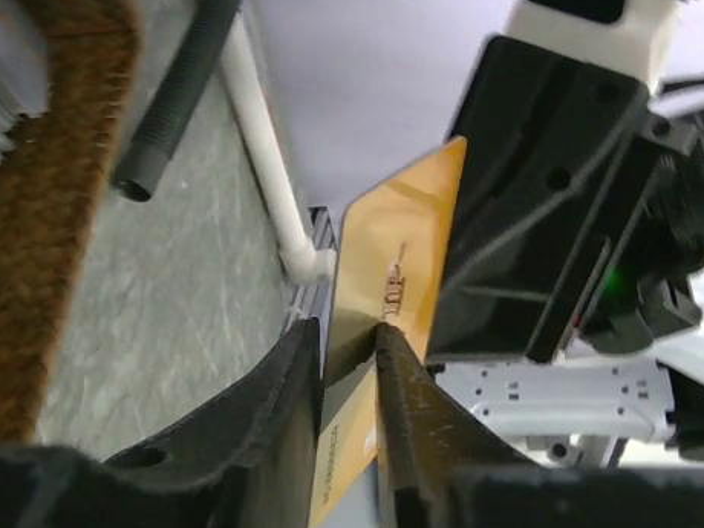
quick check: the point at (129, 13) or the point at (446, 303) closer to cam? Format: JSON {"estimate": "point at (446, 303)"}
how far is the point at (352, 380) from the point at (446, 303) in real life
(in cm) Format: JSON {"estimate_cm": 5.5}
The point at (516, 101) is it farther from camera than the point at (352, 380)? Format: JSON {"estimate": true}
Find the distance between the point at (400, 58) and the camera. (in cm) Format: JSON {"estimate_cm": 70.7}
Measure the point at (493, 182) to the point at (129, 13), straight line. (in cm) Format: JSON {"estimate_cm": 17.8}
